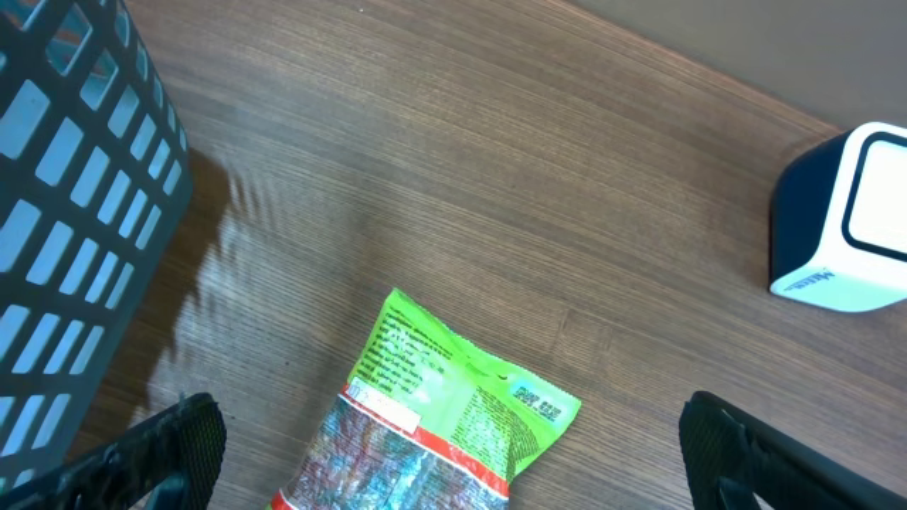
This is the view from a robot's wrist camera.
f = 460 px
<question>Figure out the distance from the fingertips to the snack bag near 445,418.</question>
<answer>185 mm</answer>
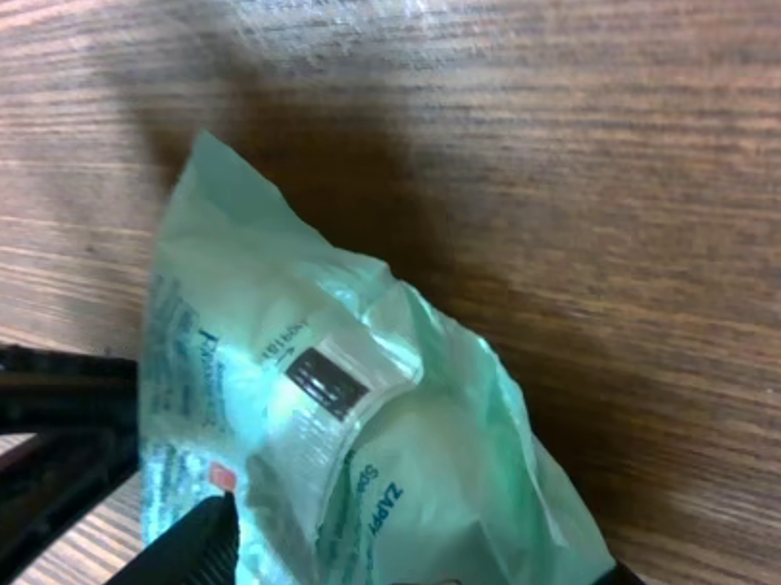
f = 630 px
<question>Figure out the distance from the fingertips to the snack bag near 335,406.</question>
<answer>29 mm</answer>
